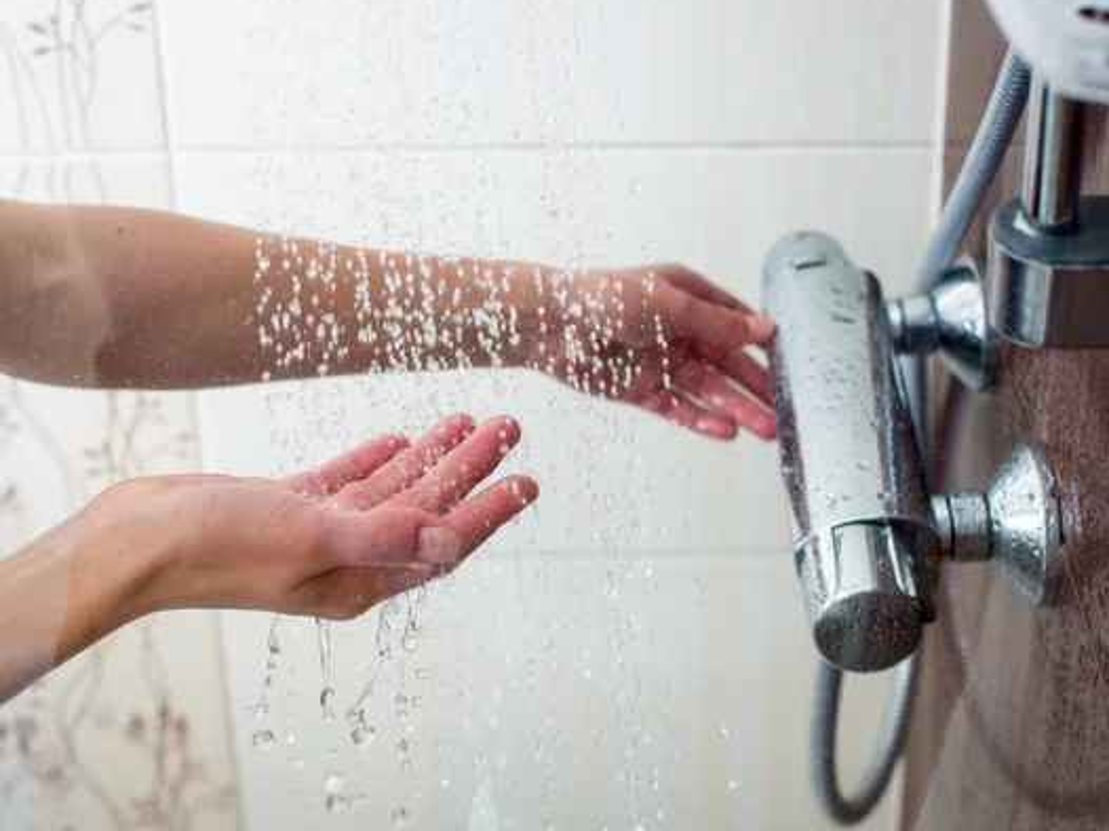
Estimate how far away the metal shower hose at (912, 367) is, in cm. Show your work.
Opposite edges: (1009, 50), (854, 824)
Real size ≈ 40.3 cm
Size in pixels = √((1009 − 854)² + (824 − 50)²) = 789 px
Focal length ≈ 1480 px
Distance = focal length × real size / size in pixels = 1480 × 40.3 / 789 = 75.6 cm
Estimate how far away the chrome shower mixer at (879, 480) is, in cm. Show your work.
Opposite edges: (818, 231), (879, 672)
Real size ≈ 19.1 cm
Size in pixels = √((879 − 818)² + (672 − 231)²) = 445 px
Distance = focal length × real size / size in pixels = 1480 × 19.1 / 445 = 63.5 cm
